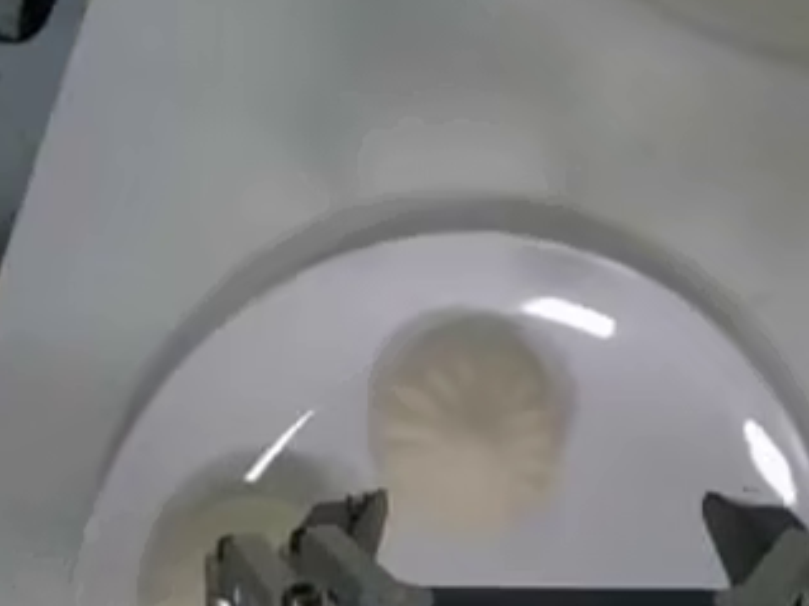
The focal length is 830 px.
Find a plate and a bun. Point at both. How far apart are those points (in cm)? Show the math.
Plate: at (706, 391), depth ≈ 36.9 cm
Bun: at (472, 414), depth ≈ 36.4 cm
Offset in the image plane ≈ 10.4 cm
Depth offset = 36.9 − 36.4 = 0.5 cm
Straight-line distance = √(offset in the image plane² + depth offset²) = √(10.4² + 0.5²) = 10.4 cm
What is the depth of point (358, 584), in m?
0.156
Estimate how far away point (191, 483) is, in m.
0.336
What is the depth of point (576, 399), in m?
0.370
